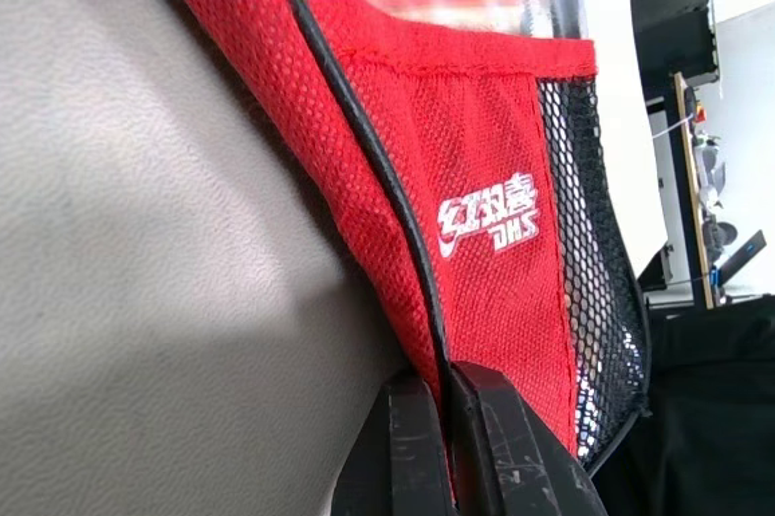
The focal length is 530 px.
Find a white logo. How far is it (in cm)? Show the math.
Pixel: (502, 208)
Edge pixels: (477, 192), (499, 249)
Size in pixels = √((499 - 477)² + (249 - 192)²) = 61 px
True size ≈ 1.5 cm
Depth = focal length · true size / size in pixels = 530 · 1.5 / 61 = 13.0 cm
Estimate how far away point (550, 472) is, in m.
0.066
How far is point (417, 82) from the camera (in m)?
0.100
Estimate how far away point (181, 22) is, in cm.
7.6
